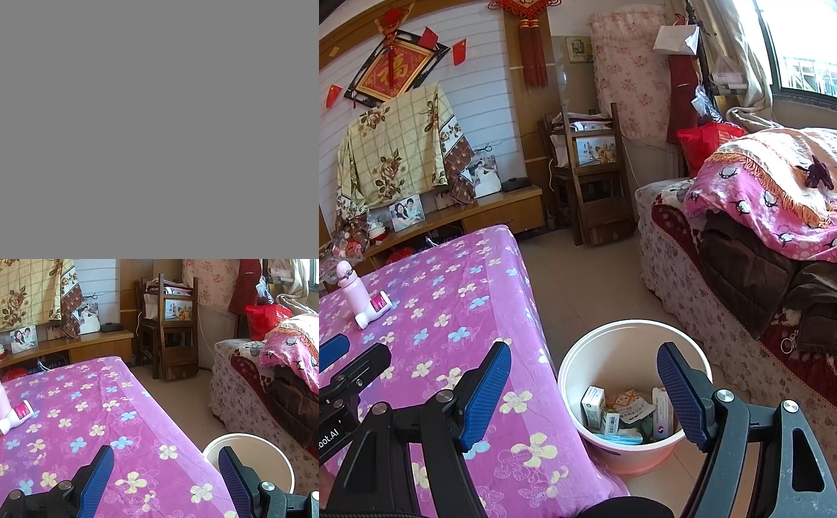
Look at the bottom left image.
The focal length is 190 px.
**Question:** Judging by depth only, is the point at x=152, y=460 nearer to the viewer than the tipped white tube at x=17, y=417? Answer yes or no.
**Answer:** Yes

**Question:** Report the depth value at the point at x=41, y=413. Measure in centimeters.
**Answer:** 44.0

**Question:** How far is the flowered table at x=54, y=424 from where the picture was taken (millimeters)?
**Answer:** 404

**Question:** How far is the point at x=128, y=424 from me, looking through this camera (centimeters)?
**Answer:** 41.3

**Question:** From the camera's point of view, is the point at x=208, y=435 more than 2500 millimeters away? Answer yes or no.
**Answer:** No

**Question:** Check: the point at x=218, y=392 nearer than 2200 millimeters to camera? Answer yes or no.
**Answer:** Yes

